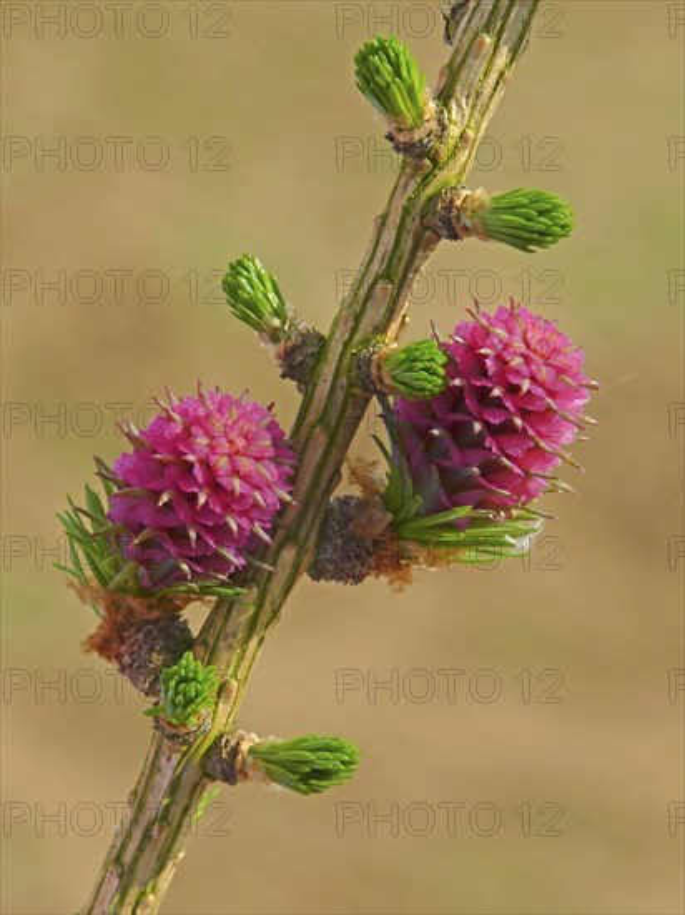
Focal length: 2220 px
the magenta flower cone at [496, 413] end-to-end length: 1.6 centimeters
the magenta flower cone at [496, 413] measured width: 1.1 centimeters
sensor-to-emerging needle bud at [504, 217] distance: 15.3 centimeters
